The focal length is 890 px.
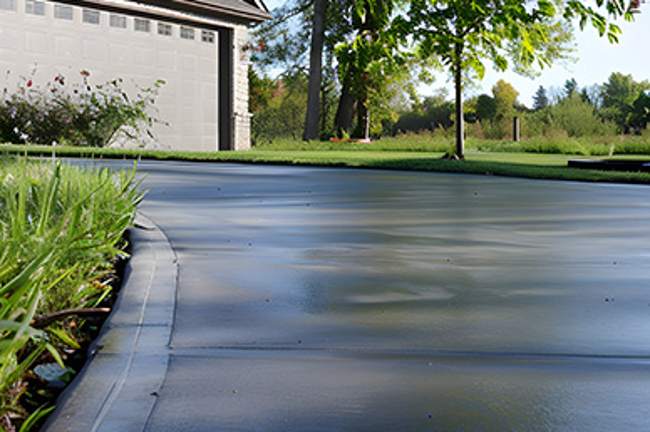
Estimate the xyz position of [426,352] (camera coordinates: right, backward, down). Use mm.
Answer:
(331, -2973, 447)

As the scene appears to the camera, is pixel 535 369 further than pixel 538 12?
No

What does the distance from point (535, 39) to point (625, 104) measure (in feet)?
84.8

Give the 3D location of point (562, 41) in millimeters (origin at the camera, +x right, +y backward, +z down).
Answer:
(8397, -31896, -6219)

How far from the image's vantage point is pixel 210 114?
2247 centimetres

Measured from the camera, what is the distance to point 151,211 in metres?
6.73

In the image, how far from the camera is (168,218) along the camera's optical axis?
6.38m

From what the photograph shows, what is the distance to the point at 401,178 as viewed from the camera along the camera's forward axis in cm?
1107

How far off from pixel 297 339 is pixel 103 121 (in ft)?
51.2

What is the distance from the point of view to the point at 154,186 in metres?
9.00

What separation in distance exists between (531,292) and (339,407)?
1.83 m

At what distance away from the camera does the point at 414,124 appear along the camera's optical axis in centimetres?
4169

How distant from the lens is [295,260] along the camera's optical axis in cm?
472

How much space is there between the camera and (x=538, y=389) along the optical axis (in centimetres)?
262

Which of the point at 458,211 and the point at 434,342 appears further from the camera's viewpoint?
the point at 458,211

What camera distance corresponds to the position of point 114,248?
4.37m

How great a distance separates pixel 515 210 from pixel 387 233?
2.09m

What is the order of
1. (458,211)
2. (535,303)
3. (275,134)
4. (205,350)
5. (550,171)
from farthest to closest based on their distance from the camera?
(275,134), (550,171), (458,211), (535,303), (205,350)

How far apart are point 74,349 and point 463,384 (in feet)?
4.15

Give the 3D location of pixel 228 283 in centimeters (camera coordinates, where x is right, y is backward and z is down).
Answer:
(-44, -403, 31)

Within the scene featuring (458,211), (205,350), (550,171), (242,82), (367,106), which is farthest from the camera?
(367,106)

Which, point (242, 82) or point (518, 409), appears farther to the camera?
point (242, 82)

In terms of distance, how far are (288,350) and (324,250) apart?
7.07 ft
